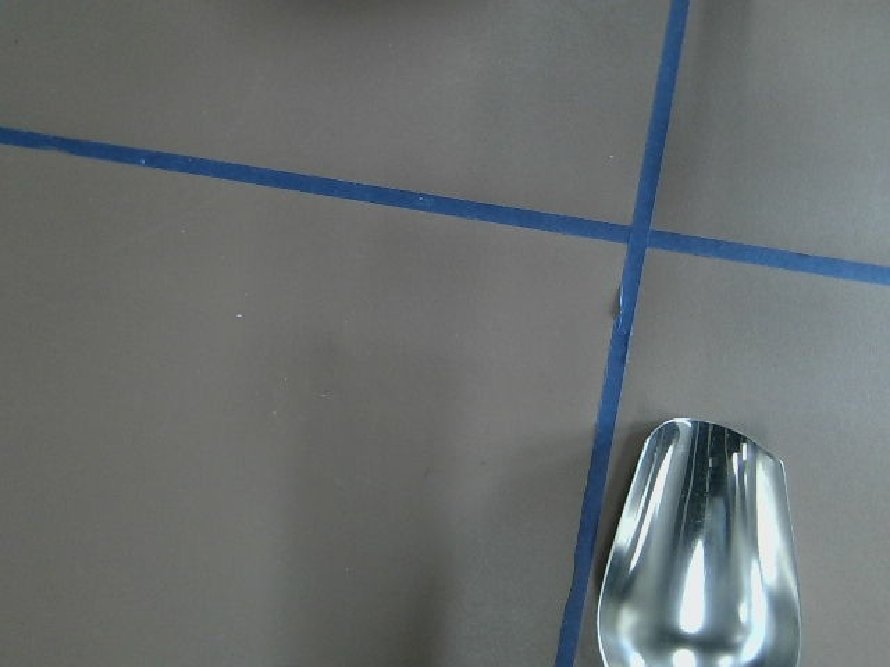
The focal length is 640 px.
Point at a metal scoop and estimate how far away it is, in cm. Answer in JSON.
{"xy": [700, 582], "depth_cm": 33.0}
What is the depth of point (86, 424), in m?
0.372
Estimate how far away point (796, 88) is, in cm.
34.8
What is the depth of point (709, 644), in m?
0.328
